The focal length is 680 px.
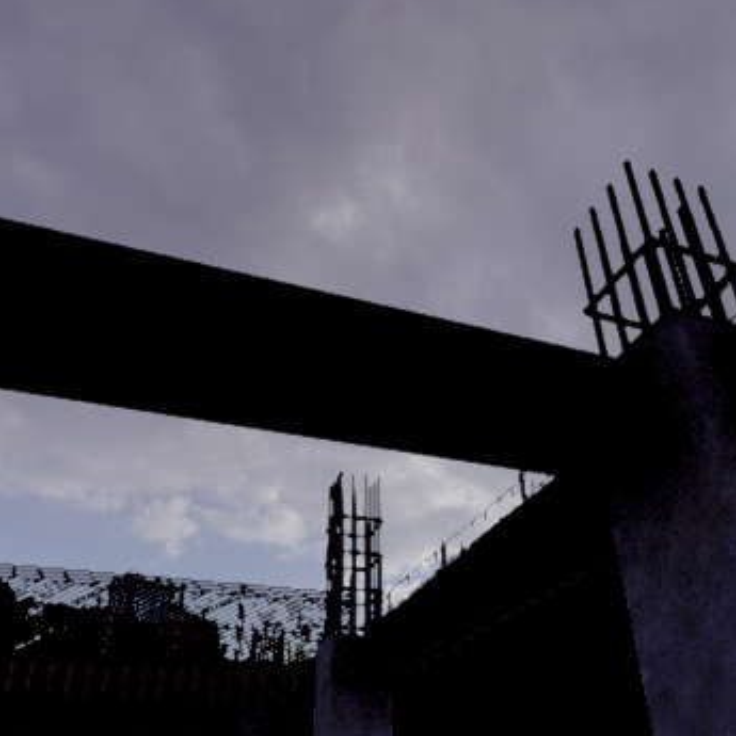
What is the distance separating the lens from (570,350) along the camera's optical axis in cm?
257

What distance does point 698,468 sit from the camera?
7.69 feet

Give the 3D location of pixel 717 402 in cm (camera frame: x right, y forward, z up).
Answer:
(130, 245, -13)

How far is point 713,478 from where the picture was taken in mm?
2264

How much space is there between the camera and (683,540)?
2332mm

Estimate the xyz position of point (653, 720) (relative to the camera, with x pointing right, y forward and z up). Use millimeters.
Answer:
(1026, 2272, -1264)

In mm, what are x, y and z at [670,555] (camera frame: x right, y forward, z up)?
(1111, 2376, -692)

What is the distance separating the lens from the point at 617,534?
2.69 metres

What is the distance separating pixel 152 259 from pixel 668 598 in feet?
6.91

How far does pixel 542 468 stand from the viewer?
2.57 m

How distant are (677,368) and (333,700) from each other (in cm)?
497

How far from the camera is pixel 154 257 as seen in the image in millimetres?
2202

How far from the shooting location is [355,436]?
238 centimetres

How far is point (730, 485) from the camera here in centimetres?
222
